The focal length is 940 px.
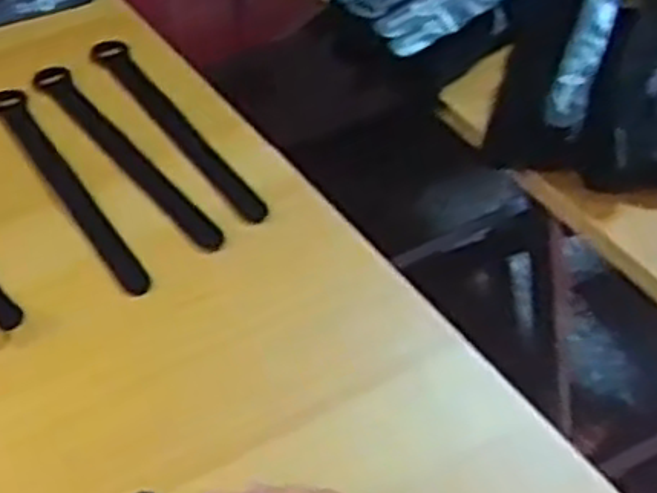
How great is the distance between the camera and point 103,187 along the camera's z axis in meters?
0.585

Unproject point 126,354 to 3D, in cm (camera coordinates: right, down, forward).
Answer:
(-11.1, 6.0, 50.8)

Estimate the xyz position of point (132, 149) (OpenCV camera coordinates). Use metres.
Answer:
(-0.129, -0.065, 0.612)

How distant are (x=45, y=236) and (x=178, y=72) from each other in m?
0.175

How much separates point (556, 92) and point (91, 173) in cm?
30.8

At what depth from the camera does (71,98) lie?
0.632 meters

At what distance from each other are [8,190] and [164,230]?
103mm

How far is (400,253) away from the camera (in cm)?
146.8

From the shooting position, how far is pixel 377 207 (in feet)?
4.772

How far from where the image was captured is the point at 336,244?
1.889 feet

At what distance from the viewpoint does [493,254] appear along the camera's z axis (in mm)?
1346

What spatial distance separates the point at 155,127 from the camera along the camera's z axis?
0.627 metres

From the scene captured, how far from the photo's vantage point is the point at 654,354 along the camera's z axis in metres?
1.252

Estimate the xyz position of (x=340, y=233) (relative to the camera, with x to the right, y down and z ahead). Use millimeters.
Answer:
(3, -7, 581)

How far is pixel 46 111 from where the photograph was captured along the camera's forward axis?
24.23 inches
